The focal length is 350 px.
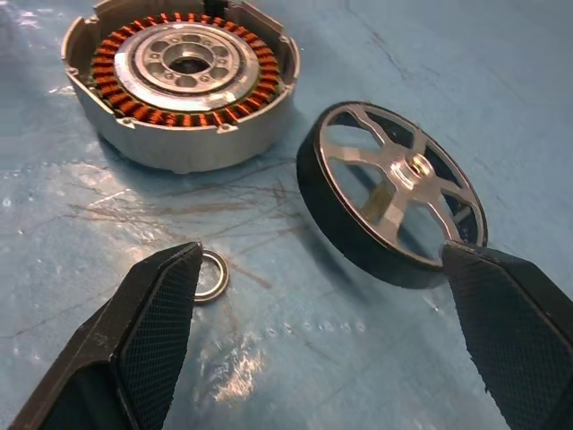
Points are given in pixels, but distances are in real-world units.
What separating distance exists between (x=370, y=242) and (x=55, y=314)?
0.112 meters

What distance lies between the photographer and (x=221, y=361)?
0.128 m

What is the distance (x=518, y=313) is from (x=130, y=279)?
0.079 metres

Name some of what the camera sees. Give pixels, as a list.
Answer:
- small metal ring (210, 274)

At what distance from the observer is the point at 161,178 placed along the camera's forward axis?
0.155m

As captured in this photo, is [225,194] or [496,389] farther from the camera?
[225,194]

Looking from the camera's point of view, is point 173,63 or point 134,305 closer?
point 134,305

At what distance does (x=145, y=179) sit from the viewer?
153 mm

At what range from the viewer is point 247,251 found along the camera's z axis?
14.6cm

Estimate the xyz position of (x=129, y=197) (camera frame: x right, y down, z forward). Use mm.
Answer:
(-63, -7, 147)

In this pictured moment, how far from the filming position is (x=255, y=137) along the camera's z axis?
15.0 cm

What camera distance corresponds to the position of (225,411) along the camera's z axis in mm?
120

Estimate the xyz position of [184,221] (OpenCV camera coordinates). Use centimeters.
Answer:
(-4.0, 0.3, 14.6)

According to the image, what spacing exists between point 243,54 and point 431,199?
10.5 cm

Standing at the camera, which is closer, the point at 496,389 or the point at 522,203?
the point at 496,389

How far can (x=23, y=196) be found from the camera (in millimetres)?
139

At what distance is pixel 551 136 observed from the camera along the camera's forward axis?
0.237 meters

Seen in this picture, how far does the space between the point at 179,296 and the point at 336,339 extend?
0.256 feet
